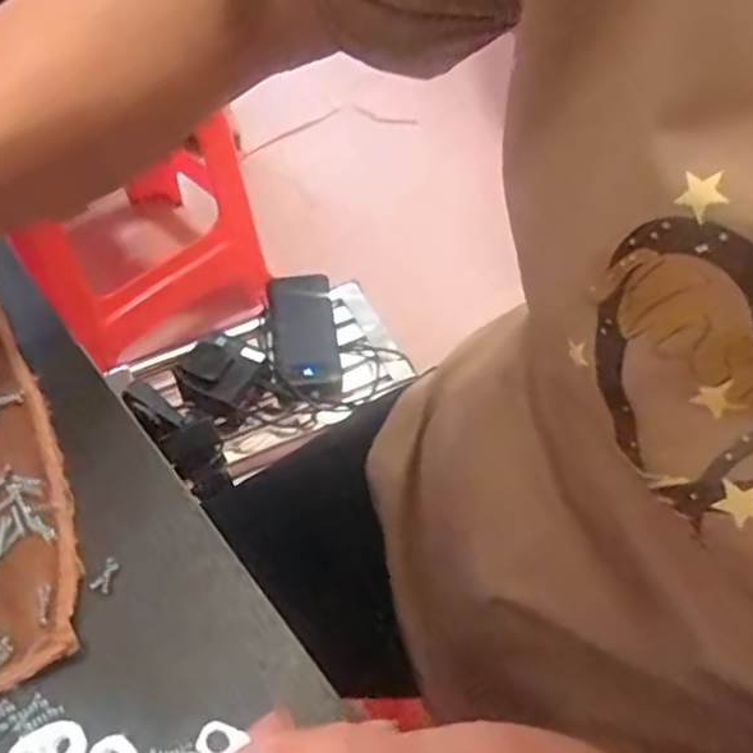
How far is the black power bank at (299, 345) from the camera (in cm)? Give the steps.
Edges: (298, 275), (317, 400)
Physical span ≈ 14.1 cm
Span in the image = √((317 - 298)² + (400 - 275)²) = 126 px
Focal length ≈ 740 px
Distance from the camera = focal length × physical span / span in the image = 740 × 14.1 / 126 = 82.8 cm
